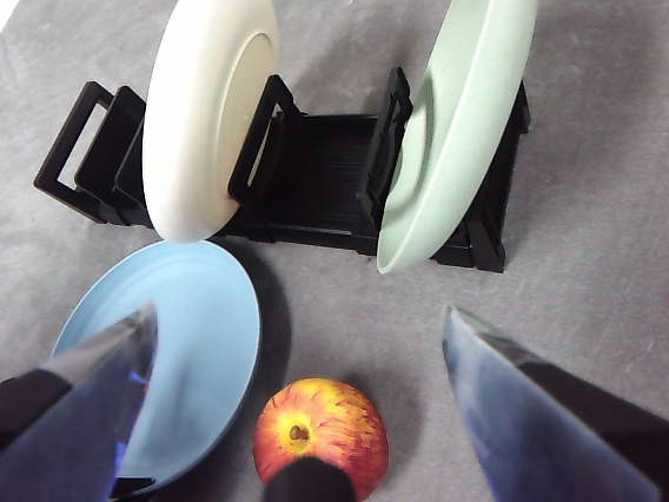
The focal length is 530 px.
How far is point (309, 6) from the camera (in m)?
0.546
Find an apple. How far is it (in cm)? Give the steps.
Position in the image: (322, 431)
Edges: (257, 424), (389, 449)
Span in the image = sqrt((389 - 257)^2 + (449 - 424)^2) = 134 px
Actual span: about 7.4 cm
Depth = focal length * actual span / span in the image = 530 * 7.4 / 134 = 29.3 cm
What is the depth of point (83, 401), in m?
0.093
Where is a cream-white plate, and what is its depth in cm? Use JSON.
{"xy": [210, 97], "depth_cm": 30.5}
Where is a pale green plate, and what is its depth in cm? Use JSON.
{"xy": [469, 88], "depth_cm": 20.5}
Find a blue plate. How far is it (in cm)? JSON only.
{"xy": [180, 336], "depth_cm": 42.7}
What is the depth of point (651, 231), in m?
0.309
